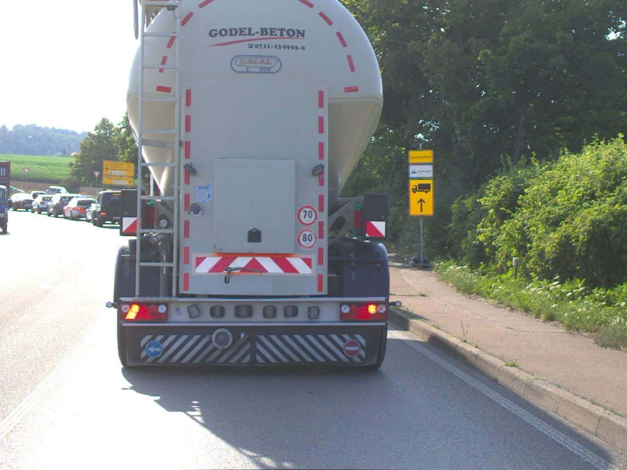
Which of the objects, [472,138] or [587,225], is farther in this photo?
[472,138]

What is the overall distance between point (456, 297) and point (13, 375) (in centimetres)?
1171

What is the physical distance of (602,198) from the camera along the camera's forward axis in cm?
2053

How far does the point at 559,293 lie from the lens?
20.4 m

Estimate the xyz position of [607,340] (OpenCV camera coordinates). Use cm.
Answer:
(312, 112, 1431)

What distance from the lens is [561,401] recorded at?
34.1 feet

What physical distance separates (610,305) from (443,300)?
5.22 metres

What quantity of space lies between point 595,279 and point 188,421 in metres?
10.1

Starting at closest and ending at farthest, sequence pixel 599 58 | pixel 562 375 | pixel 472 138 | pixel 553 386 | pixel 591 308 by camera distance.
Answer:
1. pixel 553 386
2. pixel 562 375
3. pixel 591 308
4. pixel 599 58
5. pixel 472 138

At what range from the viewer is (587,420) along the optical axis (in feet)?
31.3

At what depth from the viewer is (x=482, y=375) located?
1277cm

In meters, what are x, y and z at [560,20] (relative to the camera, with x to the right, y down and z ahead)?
(6.15, -5.31, 33.56)

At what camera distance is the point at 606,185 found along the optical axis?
19.4m

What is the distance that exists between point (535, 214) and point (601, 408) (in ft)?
46.8

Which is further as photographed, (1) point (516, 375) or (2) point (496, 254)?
(2) point (496, 254)

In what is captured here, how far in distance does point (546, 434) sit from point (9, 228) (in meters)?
51.8

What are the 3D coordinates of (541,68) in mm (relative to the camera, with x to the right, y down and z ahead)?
(5665, -4119, 33496)

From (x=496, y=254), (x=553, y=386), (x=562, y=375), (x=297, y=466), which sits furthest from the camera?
(x=496, y=254)

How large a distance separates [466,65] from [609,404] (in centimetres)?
2512

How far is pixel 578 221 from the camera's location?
20719mm

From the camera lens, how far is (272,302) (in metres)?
14.0

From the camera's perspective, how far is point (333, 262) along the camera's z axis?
12.1 m
